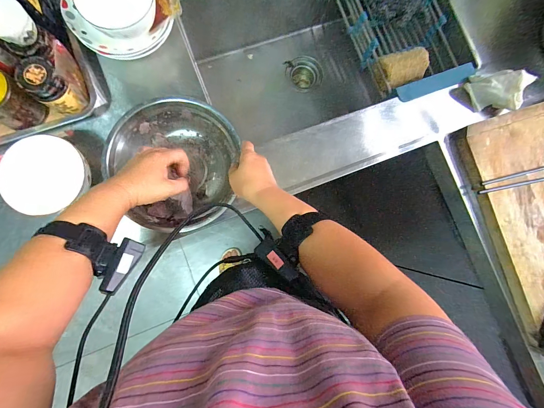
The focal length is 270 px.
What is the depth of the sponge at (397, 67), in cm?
63.0
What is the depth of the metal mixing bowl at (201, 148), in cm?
50.1
